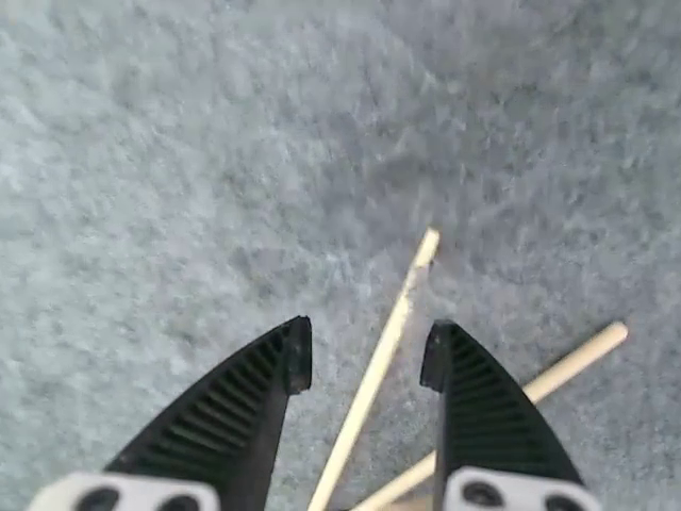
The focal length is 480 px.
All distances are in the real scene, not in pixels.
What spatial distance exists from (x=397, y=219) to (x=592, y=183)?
0.06 metres

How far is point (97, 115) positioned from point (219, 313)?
0.07 meters

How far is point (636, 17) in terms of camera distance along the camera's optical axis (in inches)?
5.21

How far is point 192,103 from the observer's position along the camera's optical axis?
0.14m

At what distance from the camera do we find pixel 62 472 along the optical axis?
0.612 ft

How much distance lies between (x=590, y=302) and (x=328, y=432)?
0.10 m

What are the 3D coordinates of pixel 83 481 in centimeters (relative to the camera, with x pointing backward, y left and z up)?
(-7.2, 4.0, -3.4)

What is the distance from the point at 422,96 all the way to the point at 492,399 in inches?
3.45

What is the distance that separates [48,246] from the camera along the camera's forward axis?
160 mm

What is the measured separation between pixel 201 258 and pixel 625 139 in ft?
0.44

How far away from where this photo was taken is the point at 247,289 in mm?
161

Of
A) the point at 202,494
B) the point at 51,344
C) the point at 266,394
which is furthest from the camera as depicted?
the point at 51,344

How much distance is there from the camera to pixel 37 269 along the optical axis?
16.2cm

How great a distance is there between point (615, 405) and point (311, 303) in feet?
0.36

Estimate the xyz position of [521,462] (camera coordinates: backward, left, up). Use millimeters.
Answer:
(-83, -29, -36)

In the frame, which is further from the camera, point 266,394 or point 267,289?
point 267,289

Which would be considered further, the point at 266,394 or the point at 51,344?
the point at 51,344

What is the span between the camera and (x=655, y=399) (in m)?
0.17

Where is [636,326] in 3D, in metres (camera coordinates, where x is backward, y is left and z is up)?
(-0.158, -0.094, -0.023)

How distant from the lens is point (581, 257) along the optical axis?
0.15 metres

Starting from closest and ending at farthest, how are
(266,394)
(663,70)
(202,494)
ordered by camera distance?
(202,494)
(266,394)
(663,70)

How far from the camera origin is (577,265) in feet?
0.50

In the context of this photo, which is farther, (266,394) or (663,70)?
(663,70)
